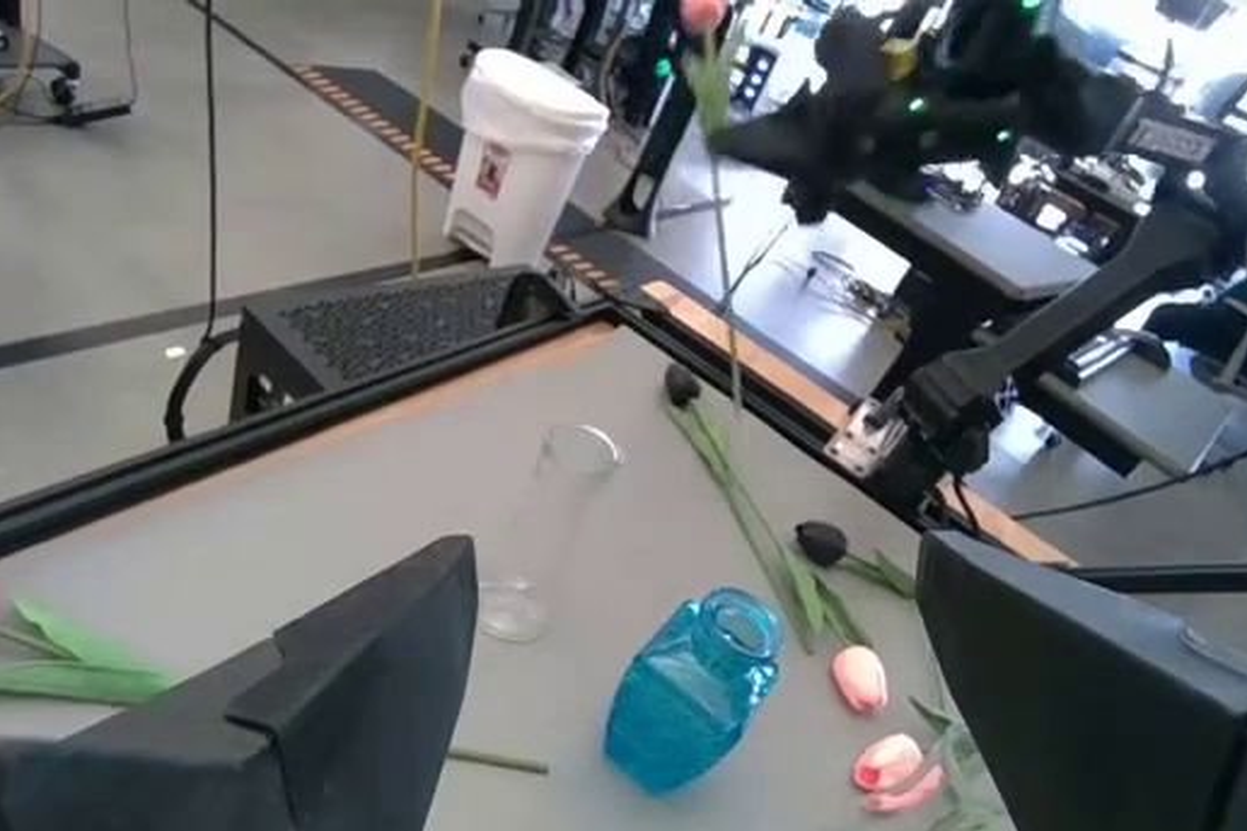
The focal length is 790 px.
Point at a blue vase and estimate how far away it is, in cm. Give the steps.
Location: (702, 675)
Endpoints: (646, 648), (742, 728)
Apparent span = √((742 - 646)² + (728 - 648)²) = 125 px
Actual span ≈ 6.2 cm
Distance = focal length · actual span / apparent span = 790 · 6.2 / 125 = 39.2 cm
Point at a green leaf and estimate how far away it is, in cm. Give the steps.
Location: (95, 651)
Endpoints: (18, 611), (127, 668)
Apparent span = √((127 - 18)² + (668 - 611)²) = 123 px
Actual span ≈ 6.0 cm
Distance = focal length · actual span / apparent span = 790 · 6.0 / 123 = 38.5 cm
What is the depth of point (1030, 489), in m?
2.76
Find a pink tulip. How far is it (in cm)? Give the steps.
Location: (859, 672)
Endpoints: (855, 647), (864, 711)
Apparent span = √((864 - 855)² + (711 - 647)²) = 65 px
Actual span ≈ 4.5 cm
Distance = focal length · actual span / apparent span = 790 · 4.5 / 65 = 54.7 cm
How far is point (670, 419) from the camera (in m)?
0.77
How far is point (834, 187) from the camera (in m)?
0.55
